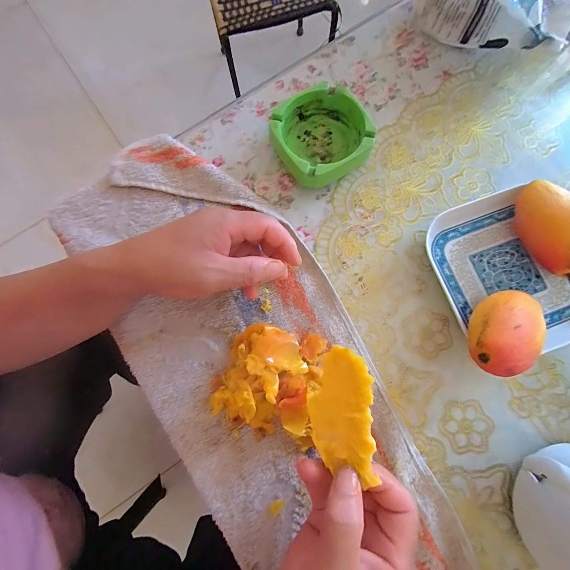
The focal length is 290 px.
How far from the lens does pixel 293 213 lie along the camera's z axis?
0.308m

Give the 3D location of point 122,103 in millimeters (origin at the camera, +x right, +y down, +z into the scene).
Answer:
(-591, -661, 1043)

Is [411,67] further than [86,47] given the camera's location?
No

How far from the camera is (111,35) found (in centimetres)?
112.9

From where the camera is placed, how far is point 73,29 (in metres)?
1.124

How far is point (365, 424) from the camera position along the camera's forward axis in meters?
0.185

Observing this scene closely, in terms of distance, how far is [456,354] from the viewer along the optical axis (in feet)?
0.901

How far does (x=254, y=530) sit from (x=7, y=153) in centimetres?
151.6

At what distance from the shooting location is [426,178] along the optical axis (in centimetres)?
31.2

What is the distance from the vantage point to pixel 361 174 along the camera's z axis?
0.315 m

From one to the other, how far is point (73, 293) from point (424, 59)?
44.2 centimetres

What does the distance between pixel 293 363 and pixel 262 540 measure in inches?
5.91

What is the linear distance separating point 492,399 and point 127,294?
13.16 inches

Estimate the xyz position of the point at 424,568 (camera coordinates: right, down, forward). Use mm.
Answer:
(114, 231, 234)

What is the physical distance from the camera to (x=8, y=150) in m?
1.092

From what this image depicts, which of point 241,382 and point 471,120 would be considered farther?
point 471,120

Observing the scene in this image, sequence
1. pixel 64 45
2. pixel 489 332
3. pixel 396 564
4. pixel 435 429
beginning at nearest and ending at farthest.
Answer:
pixel 396 564 < pixel 489 332 < pixel 435 429 < pixel 64 45

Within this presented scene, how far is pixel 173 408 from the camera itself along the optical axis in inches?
10.43

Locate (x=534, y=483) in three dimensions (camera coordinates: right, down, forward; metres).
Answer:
(0.197, 0.157, 0.227)

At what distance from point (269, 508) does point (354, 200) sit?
303 millimetres

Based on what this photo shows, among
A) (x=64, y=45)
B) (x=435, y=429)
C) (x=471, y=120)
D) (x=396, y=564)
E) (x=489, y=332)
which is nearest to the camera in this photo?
(x=396, y=564)

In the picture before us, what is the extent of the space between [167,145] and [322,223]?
189 mm

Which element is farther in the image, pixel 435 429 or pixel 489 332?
pixel 435 429
